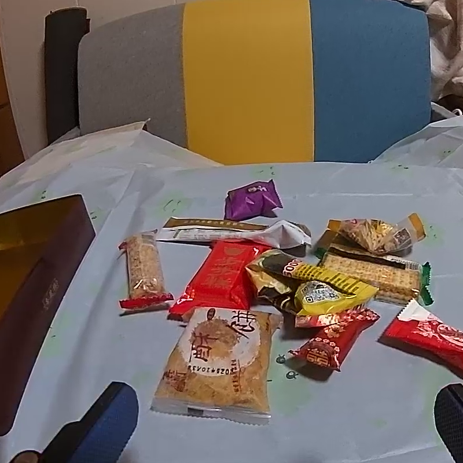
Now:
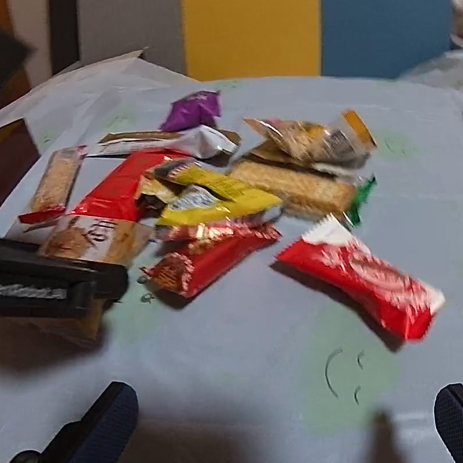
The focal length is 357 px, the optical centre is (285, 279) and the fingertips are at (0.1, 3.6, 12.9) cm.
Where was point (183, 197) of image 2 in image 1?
[312, 291]
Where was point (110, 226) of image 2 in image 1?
[250, 317]
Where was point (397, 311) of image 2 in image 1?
out of view
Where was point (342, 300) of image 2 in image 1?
[434, 359]
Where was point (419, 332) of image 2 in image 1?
out of view
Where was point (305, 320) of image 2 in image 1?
[416, 377]
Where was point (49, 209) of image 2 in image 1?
[153, 296]
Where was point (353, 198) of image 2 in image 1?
[422, 283]
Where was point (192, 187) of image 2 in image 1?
[314, 283]
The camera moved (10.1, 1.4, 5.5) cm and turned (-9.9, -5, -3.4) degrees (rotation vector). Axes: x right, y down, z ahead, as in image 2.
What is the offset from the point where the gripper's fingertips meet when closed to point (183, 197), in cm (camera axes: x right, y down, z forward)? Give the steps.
Same point in image 1: (312, 291)
Lens distortion: small
Without the rotation = (312, 291) rotated by (9.9, 5, 3.4) degrees = (345, 231)
Disparity in x = 345 − 183 = 162 px
Pixels from centre = 345 − 285 = 60 px
Depth = (focal length × move right − pixels from centre × move ahead) / disparity = (357 × 10.1 − 60 × 5.5) / 162 = (3605.7 − 330) / 162 = 3275.7 / 162 = 20.2 cm
Right of the camera ≈ -6.1 cm
Down from the camera ≈ -4.9 cm
From the fingertips = (right, down, depth) − fingertips = (-6.1, -4.9, 20.2) − (0.1, 3.6, 12.9) = (-6.2, -8.5, 7.3) cm
Would closing now pinch that exact spot? no
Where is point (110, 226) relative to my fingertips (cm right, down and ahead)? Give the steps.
Same point in image 1: (250, 317)
Lens distortion: too large to triangulate
Depth by eye ≈ 19.4 cm
Right of the camera ≈ -10.5 cm
Down from the camera ≈ -3.2 cm
From the fingertips = (right, down, depth) − fingertips = (-10.5, -3.2, 19.4) − (0.1, 3.6, 12.9) = (-10.6, -6.8, 6.5) cm
Would closing now pinch that exact spot? no
